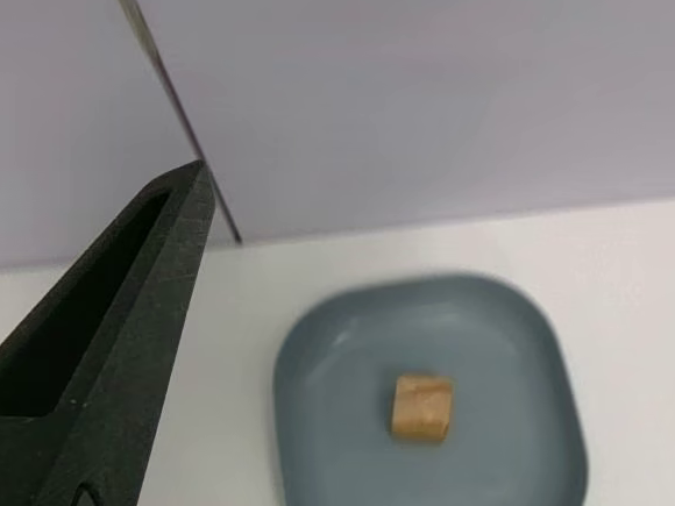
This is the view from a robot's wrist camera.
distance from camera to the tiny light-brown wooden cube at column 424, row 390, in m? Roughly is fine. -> Roughly 0.34 meters.
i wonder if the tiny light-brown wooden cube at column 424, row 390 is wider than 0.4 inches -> yep
